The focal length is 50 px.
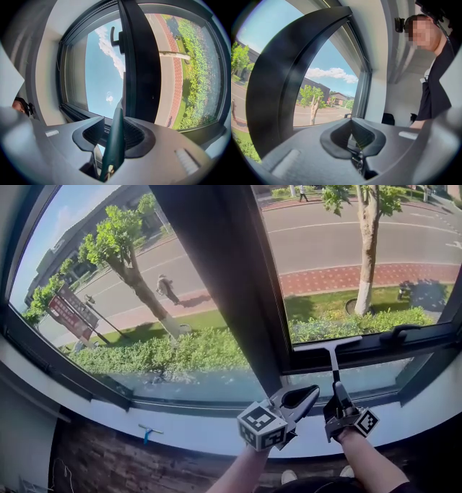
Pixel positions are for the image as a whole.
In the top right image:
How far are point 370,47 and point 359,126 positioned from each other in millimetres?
733

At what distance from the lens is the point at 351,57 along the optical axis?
2.014 ft

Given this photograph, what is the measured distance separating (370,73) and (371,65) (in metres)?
0.13

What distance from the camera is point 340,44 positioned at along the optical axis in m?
0.44

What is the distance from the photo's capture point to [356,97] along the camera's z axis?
78.9cm

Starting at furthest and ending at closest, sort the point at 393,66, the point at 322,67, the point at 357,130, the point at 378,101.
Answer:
the point at 393,66 > the point at 378,101 > the point at 322,67 > the point at 357,130

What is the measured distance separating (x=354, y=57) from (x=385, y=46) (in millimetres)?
385

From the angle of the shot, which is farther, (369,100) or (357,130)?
(369,100)

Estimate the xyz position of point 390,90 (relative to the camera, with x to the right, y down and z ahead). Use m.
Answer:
(1.268, -0.028, 1.464)

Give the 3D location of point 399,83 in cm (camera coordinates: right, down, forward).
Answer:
(158.5, -25.6, 135.2)

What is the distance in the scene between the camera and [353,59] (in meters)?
0.66

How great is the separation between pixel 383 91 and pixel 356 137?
777 millimetres

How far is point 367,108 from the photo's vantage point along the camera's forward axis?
2.396 feet

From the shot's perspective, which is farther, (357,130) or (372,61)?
(372,61)

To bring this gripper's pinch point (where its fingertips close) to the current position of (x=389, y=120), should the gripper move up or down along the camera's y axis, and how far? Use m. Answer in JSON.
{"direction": "down", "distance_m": 0.517}

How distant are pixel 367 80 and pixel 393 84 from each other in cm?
130.6

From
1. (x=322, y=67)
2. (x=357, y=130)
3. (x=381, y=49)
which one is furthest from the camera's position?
(x=381, y=49)

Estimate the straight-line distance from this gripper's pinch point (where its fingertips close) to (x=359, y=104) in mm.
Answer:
655

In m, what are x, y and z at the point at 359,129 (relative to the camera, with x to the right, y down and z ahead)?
(0.017, 0.061, 0.078)

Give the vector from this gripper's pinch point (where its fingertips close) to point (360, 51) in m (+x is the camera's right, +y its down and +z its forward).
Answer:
(0.102, -0.454, 0.357)

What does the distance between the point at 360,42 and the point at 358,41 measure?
0.02 m

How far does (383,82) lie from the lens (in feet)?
2.40

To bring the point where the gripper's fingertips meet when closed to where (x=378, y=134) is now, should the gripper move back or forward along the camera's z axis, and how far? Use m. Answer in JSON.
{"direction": "back", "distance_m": 0.059}

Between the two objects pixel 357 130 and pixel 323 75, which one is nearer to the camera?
pixel 357 130

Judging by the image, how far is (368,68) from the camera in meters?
0.72

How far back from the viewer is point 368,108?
0.72 m

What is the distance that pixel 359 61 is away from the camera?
2.233ft
